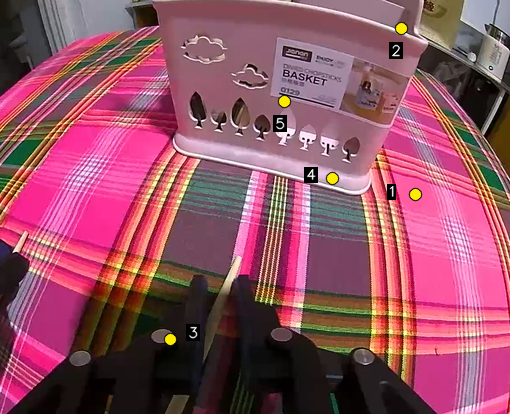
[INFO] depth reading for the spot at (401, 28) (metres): 0.114
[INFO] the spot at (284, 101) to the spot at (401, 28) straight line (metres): 0.091
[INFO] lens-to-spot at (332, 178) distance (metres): 0.170
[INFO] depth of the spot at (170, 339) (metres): 0.070
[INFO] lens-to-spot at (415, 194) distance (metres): 0.177
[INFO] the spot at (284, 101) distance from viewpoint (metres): 0.139
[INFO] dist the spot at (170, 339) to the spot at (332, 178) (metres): 0.138
